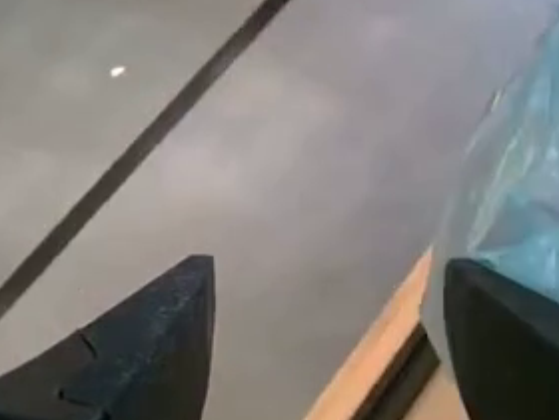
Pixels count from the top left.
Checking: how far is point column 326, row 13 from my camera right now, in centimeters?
I'd say 179.8 cm.
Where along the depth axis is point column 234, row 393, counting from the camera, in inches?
About 52.9 in from the camera.
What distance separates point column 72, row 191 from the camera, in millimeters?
It's about 1716 mm away.
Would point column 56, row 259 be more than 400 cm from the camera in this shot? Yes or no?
No
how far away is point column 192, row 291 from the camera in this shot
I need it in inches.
Roughly 3.6 in.
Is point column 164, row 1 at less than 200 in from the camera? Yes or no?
Yes
